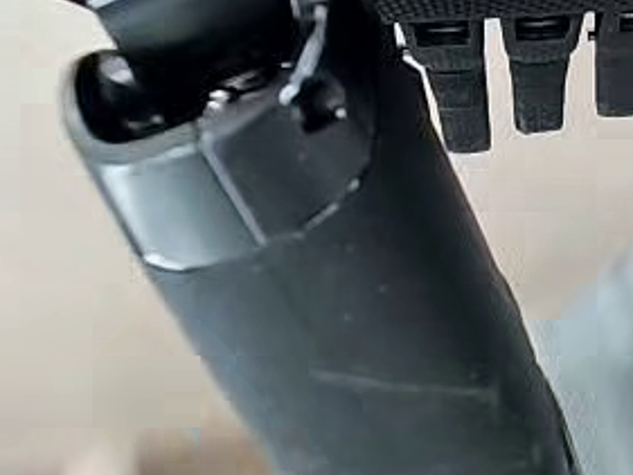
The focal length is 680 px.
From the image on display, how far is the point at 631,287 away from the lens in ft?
2.256

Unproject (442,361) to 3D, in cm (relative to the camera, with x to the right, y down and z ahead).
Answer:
(1.4, 1.4, 7.4)

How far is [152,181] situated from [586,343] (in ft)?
2.469

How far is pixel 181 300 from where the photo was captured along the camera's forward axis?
0.070 m

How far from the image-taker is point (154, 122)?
69mm

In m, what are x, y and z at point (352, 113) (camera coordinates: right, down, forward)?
(0.003, -0.011, 0.062)

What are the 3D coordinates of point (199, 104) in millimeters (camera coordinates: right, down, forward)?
(-11, -13, 67)

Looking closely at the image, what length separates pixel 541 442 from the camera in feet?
0.285

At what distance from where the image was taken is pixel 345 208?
6.4 cm

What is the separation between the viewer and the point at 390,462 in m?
0.080

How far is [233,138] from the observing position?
0.195 ft

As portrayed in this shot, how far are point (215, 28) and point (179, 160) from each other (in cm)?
1.2

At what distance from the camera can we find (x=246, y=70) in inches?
2.49

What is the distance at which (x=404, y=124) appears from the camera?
6.7cm
